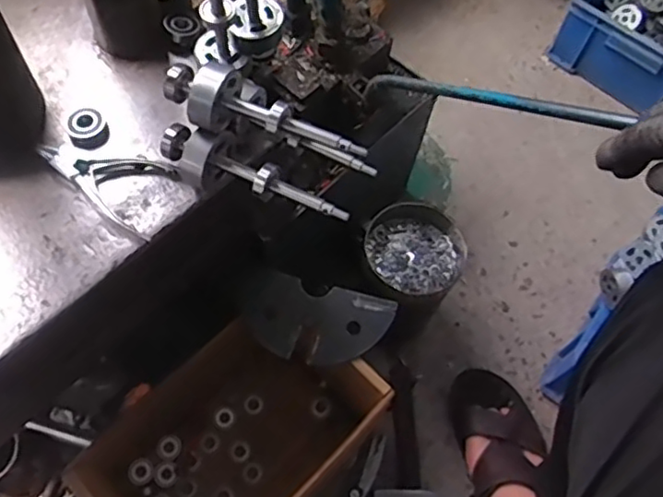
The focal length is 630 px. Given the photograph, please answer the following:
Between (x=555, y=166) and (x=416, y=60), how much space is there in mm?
338

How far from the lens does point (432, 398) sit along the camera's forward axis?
0.930 meters

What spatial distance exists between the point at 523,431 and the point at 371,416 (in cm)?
27.6

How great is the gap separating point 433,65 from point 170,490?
87.6 centimetres

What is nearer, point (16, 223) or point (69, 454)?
point (16, 223)

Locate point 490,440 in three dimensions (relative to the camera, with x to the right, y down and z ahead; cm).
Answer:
(21.0, 25.4, 86.9)

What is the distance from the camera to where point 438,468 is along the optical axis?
88.7 centimetres

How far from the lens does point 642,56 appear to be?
3.634 ft

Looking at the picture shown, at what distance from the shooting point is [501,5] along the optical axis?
129.7 centimetres

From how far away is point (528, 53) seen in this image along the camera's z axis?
125.3 centimetres

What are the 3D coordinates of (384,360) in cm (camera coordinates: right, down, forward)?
(7.6, 16.3, 94.4)

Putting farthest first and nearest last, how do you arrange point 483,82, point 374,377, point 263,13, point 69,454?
point 483,82 > point 69,454 > point 374,377 > point 263,13

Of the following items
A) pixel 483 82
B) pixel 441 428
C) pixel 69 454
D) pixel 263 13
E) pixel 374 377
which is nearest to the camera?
pixel 263 13

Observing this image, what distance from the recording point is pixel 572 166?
108.9 centimetres

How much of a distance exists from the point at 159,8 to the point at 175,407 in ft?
1.703

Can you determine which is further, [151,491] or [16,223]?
[151,491]

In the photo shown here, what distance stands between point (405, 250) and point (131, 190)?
1.321 feet

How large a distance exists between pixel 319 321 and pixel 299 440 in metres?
0.212

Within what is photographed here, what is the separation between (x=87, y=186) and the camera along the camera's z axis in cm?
51.8

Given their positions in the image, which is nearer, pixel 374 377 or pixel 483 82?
pixel 374 377

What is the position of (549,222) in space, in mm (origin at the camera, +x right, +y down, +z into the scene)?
(365, -45, 1073)

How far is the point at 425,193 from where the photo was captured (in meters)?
1.082

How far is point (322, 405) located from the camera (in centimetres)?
88.5
